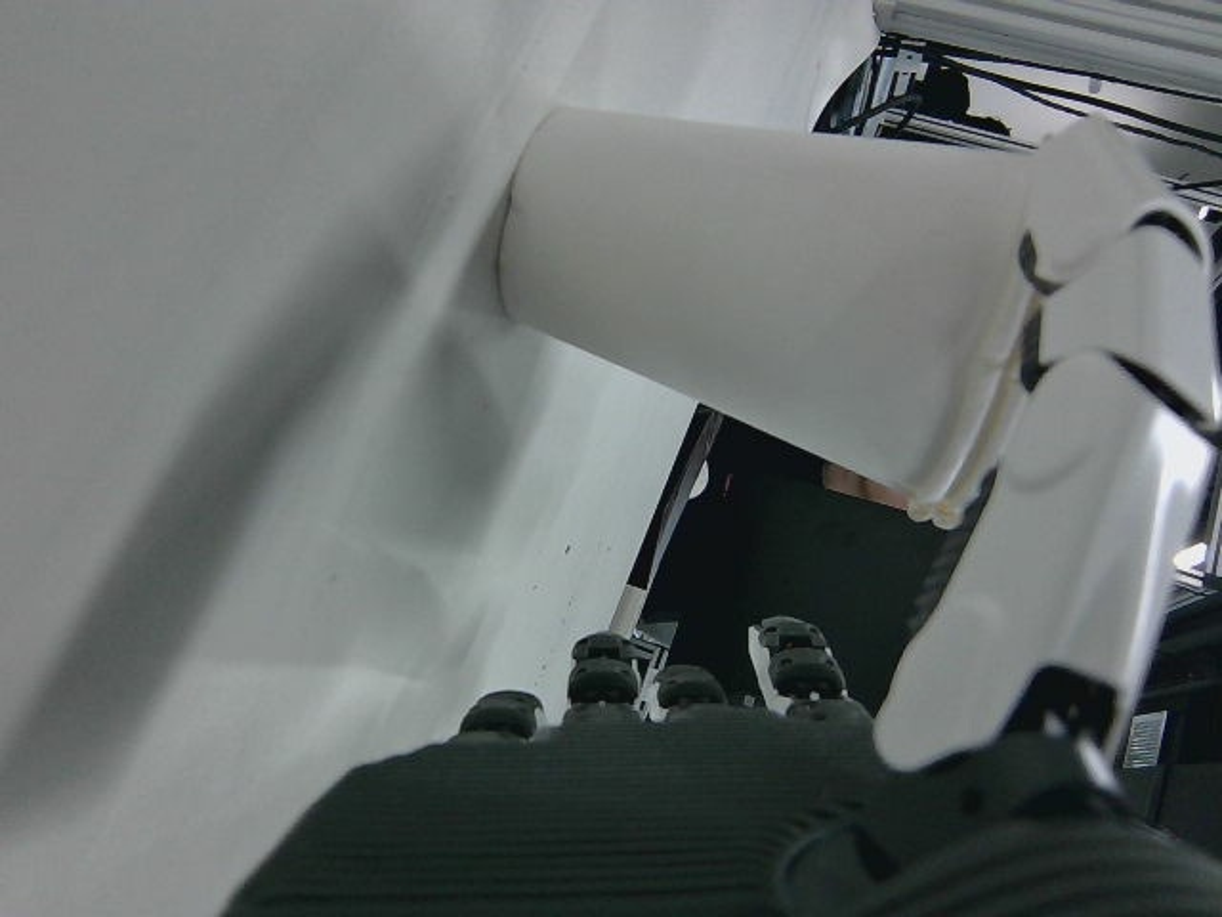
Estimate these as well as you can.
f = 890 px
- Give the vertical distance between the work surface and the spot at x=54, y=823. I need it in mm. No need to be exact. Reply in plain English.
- Relative to the work surface, the height of the spot at x=54, y=823 is 0 millimeters.
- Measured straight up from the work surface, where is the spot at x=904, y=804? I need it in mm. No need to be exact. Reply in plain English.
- The spot at x=904, y=804 is 100 millimeters above the work surface.
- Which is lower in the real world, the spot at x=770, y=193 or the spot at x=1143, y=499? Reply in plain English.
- The one that's lower is the spot at x=770, y=193.
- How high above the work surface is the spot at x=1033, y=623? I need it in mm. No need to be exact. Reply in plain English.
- The spot at x=1033, y=623 is 105 millimeters above the work surface.
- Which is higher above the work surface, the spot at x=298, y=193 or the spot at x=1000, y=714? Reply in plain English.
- The one that's higher is the spot at x=1000, y=714.
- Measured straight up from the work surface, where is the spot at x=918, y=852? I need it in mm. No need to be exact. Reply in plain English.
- Measured up from the work surface, the spot at x=918, y=852 is at 102 millimeters.
